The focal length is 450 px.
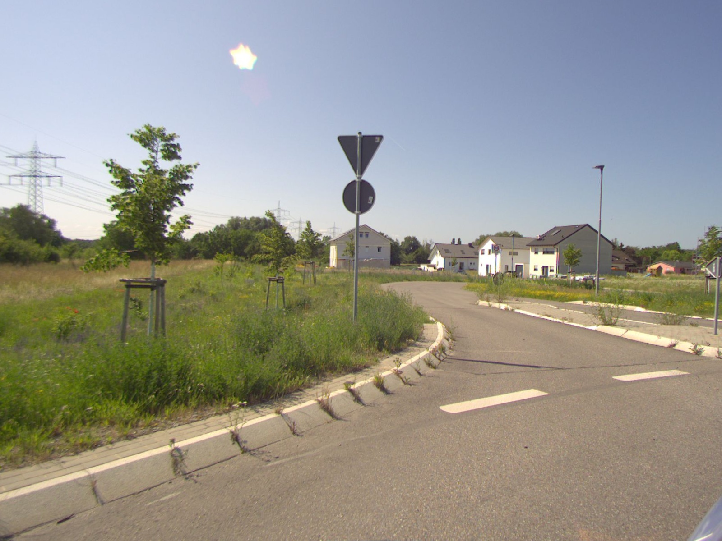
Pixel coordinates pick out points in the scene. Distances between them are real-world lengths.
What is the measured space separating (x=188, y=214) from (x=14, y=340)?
17.7ft

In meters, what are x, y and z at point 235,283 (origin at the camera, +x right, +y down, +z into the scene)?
(-7.99, 0.82, 29.12)

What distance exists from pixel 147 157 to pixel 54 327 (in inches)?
266

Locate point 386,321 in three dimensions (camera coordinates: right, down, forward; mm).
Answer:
(416, 798, 7303)

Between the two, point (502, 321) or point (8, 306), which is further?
point (8, 306)

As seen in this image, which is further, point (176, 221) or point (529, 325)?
point (529, 325)

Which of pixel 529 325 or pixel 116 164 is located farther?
pixel 529 325

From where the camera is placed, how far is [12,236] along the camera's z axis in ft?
187

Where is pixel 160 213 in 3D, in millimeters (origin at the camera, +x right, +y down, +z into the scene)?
(-3412, -935, 7838)

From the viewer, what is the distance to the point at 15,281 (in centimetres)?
2125

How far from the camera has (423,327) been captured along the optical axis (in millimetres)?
9346

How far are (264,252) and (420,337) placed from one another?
12213mm

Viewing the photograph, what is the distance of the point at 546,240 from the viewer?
7207cm

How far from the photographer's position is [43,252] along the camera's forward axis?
200ft

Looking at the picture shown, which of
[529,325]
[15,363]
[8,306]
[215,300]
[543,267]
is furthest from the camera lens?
[543,267]

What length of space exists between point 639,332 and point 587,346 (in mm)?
2417

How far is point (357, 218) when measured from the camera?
25.8ft

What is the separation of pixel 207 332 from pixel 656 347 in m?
12.2

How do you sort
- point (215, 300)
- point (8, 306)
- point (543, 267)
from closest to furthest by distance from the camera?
point (8, 306)
point (215, 300)
point (543, 267)

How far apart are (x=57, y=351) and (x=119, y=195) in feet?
12.9

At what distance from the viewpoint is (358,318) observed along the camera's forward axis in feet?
26.1

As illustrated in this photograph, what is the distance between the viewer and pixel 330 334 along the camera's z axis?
23.4 feet

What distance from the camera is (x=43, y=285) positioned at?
25031 mm
